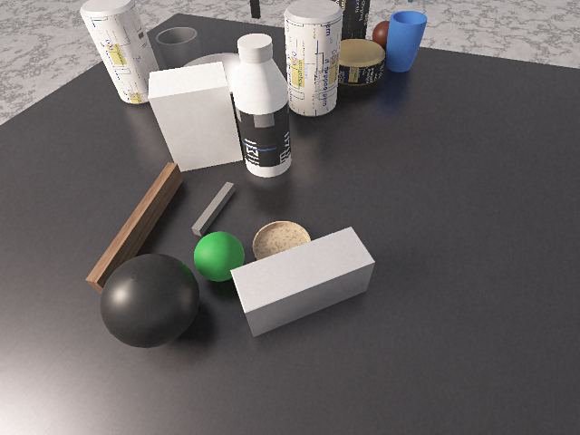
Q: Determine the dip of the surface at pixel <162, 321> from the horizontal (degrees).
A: 63
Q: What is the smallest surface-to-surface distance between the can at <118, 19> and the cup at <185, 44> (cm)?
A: 1.7
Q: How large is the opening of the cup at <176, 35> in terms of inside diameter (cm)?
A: 5.5
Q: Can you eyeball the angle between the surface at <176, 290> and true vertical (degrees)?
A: 40
